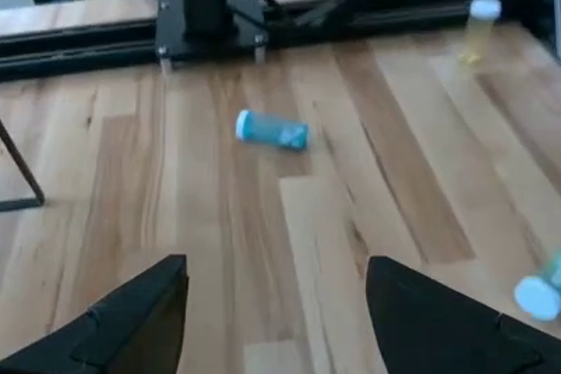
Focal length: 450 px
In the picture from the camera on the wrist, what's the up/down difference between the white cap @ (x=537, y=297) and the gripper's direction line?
down by 10.1 cm

